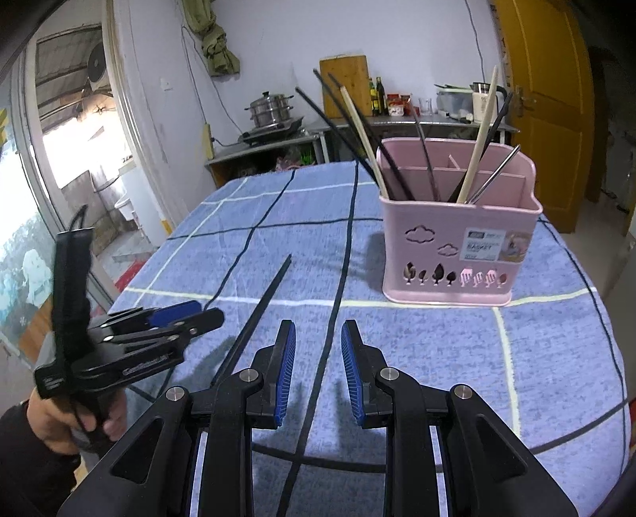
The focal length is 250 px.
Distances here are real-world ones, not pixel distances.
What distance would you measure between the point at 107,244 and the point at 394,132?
13.023ft

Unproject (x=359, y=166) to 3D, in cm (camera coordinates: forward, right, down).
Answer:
(54.3, 10.4, -24.0)

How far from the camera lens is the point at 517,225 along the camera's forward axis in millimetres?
145

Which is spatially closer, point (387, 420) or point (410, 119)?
point (387, 420)

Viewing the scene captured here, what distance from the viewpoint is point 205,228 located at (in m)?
0.465

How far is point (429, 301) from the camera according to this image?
0.225m

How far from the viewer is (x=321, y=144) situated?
1.178 meters

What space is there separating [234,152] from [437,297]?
140.5 cm

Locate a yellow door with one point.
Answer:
[545,100]

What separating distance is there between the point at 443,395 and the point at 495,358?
0.496ft

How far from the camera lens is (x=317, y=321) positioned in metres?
0.240

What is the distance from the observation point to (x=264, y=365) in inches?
3.34

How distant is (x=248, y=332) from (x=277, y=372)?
178mm

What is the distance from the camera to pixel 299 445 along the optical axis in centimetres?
14.9

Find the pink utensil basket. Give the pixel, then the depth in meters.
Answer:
(457,235), 0.173 meters

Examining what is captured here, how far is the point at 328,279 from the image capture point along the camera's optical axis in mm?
282

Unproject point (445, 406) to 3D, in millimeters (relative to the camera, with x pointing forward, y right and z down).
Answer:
(63, 42, 45)

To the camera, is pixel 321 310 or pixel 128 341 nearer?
pixel 128 341
